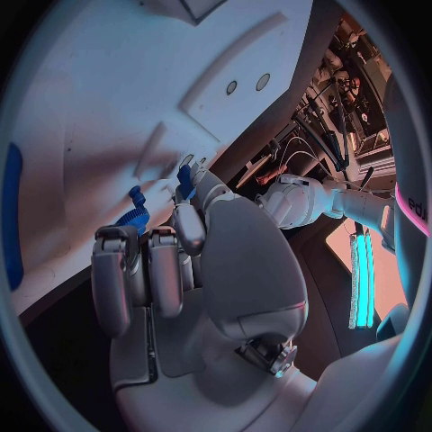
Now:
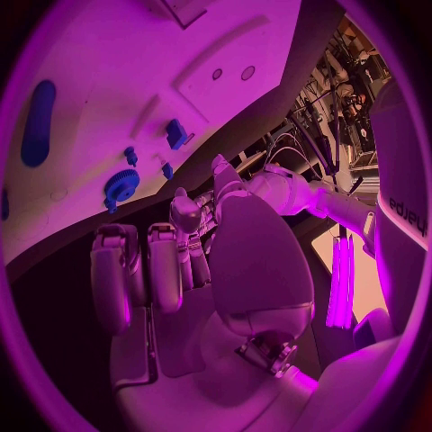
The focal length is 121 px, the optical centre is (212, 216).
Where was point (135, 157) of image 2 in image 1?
[142, 199]
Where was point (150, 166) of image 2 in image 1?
[159, 198]
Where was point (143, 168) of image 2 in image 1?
[152, 204]
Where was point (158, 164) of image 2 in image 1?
[168, 194]
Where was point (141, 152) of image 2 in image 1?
[149, 190]
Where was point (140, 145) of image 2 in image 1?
[147, 184]
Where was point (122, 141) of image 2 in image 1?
[126, 184]
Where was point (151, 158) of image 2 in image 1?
[160, 191]
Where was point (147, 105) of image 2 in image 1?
[149, 138]
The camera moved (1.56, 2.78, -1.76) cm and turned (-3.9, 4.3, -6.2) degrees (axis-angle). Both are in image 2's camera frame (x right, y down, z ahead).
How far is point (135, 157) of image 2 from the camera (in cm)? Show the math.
Same point in image 1: (142, 199)
Lens distortion: too large to triangulate
Depth by eye ≈ 12.7 cm
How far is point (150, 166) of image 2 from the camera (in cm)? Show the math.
Same point in image 1: (159, 198)
Lens distortion: too large to triangulate
Depth by eye ≈ 19.5 cm
